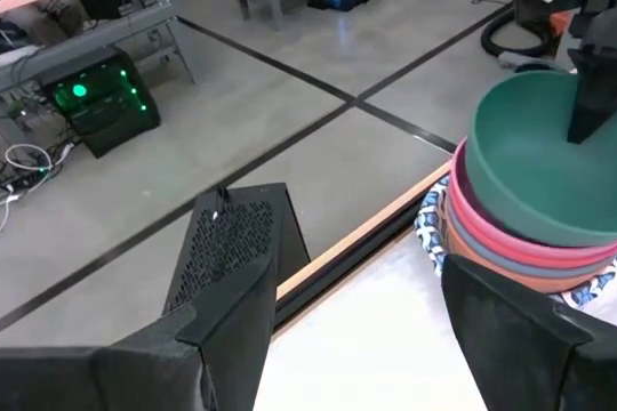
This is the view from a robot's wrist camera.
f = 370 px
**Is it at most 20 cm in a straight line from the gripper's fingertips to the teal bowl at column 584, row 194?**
no

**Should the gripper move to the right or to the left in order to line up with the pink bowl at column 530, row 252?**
right

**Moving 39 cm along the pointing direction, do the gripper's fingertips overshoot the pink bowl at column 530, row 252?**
yes

